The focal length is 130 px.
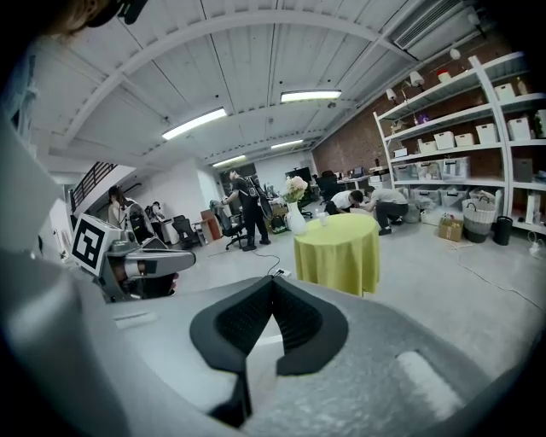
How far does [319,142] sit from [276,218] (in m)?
4.18

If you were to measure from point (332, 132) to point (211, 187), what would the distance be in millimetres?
5011

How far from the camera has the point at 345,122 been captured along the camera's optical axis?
10.466 feet

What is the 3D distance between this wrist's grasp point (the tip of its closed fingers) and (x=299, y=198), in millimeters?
712

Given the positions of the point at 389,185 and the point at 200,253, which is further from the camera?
the point at 200,253

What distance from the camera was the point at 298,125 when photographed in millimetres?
3833

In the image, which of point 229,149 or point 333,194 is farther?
point 229,149

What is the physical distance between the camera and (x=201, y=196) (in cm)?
393.0

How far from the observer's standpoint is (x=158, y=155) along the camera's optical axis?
2755 mm

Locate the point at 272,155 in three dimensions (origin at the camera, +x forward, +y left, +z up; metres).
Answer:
(4.977, -0.023, 2.435)

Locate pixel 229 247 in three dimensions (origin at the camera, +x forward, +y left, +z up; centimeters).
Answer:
(299.8, 101.5, -75.6)

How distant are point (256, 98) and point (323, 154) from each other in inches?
157.59

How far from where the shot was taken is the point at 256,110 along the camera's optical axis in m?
2.47

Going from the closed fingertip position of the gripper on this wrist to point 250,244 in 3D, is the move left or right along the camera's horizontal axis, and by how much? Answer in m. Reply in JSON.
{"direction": "left", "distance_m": 0.427}

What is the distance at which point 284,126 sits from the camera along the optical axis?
3.71 metres

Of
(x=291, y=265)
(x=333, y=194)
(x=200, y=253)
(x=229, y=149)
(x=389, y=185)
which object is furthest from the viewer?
(x=229, y=149)

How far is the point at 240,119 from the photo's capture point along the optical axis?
2723 mm

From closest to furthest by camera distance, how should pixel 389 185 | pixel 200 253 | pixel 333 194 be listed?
pixel 389 185, pixel 200 253, pixel 333 194

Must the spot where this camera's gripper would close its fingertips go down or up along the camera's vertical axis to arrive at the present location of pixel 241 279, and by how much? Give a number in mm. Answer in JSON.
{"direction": "down", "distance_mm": 804}

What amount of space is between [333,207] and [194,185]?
4.13 m

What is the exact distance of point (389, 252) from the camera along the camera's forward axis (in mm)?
1172

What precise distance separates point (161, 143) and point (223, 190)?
2999mm

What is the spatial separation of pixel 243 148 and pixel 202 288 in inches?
179.89

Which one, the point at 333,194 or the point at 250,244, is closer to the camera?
the point at 250,244

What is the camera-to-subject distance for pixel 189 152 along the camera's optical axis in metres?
3.41

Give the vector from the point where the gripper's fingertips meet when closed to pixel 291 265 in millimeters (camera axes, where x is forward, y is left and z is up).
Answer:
(1536, -263, -599)

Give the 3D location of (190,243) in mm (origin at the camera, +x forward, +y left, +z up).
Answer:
(3822, 2679, -921)
